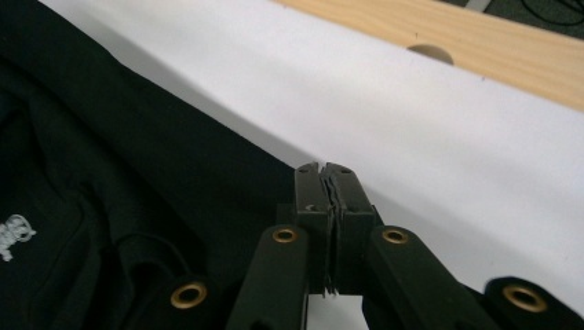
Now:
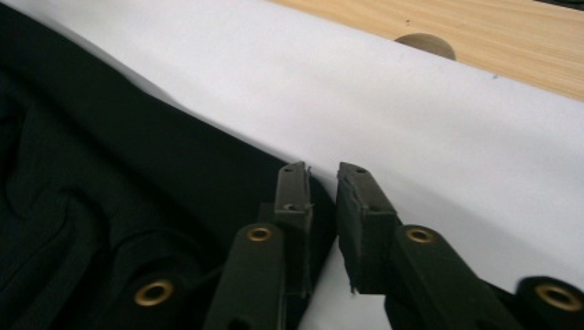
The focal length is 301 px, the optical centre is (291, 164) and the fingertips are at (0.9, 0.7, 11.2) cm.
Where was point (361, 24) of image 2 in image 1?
[378, 34]
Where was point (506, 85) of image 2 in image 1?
[491, 86]
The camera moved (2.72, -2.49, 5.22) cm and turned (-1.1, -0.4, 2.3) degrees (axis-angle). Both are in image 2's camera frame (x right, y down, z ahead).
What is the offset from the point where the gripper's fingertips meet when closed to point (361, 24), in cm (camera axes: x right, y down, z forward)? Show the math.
Same point in image 1: (378, 34)
Lens distortion: small
With the camera's turn undone = (378, 34) rotated by (1.1, 0.4, -2.3) degrees = (376, 23)
Parallax in x = 376 - 361 = 15 px
Pixels from centre = 376 - 291 = 85 px
Depth = (focal length * move right - pixels from centre * move ahead) / parallax = (301 * 2.72 - 85 * 5.22) / 15 = (818.72 - 443.7) / 15 = 375.02 / 15 = 25.0 cm
Right of the camera: about 5.9 cm
Down from the camera: about -11.8 cm
Offset = (right, down, depth) - fingertips = (5.9, -11.8, 25.0) - (0.9, 0.7, 11.2) = (5.0, -12.5, 13.8) cm
Is that point where the fingertips would close? no
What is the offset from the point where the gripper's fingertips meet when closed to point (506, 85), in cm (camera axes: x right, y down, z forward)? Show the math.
Same point in image 1: (491, 86)
Lens distortion: small
With the camera's turn undone = (491, 86) rotated by (1.1, 0.4, -2.3) degrees = (492, 71)
Parallax in x = 492 - 506 = -14 px
Pixels from centre = 492 - 291 = 201 px
Depth = (focal length * move right - pixels from centre * move ahead) / parallax = (301 * 2.72 - 201 * 5.22) / (-14) = (818.72 - 1049.22) / (-14) = -230.5 / (-14) = 16.5 cm
Right of the camera = (x - centre x) * depth / focal length = (506 - 291) * 16.5 / 301 = 11.8 cm
Down from the camera = (y - centre y) * depth / focal length = (85 - 164) * 16.5 / 301 = -4.3 cm
Offset = (right, down, depth) - fingertips = (11.8, -4.3, 16.5) - (0.9, 0.7, 11.2) = (10.9, -5.0, 5.3) cm
Is that point where the fingertips would close? no
